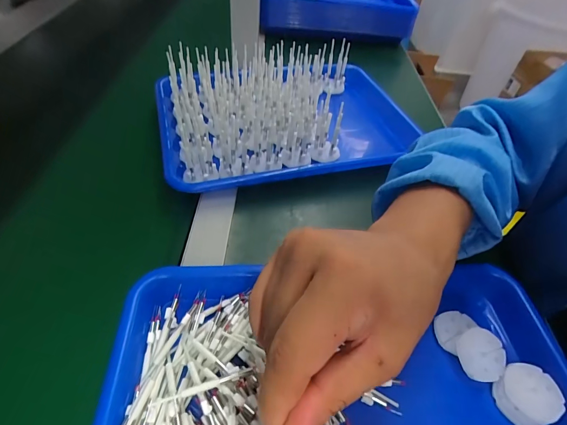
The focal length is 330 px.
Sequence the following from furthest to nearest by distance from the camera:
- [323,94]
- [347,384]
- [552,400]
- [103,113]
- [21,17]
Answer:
[103,113], [21,17], [323,94], [552,400], [347,384]

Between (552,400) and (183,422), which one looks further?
(552,400)

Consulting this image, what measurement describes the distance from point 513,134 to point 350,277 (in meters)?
0.244

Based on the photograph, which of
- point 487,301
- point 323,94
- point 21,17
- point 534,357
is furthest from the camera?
point 21,17

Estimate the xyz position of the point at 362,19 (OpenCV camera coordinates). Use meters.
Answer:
(0.159, -0.389, 0.662)

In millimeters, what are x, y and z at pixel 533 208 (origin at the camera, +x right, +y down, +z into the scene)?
(230, -3, 302)

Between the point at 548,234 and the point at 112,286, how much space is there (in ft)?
4.294

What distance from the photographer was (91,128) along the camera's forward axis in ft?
6.349

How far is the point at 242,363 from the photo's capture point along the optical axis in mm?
242

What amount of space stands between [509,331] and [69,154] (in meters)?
2.321

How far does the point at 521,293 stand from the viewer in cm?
28.4

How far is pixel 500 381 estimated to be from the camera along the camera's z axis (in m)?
0.247

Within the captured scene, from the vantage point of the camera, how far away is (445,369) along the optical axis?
0.270m

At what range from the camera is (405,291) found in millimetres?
163

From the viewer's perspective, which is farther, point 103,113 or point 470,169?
point 103,113

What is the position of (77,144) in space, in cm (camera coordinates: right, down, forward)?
(-126.2, -41.8, 200.7)

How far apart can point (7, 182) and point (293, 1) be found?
231.4cm

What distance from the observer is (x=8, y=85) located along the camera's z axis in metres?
1.822

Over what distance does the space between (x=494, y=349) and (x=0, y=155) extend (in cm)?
260.4

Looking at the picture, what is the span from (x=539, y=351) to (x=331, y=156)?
276 millimetres

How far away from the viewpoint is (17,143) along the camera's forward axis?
2020 mm

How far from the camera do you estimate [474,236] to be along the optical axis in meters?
0.269

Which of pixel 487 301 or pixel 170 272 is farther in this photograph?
pixel 487 301
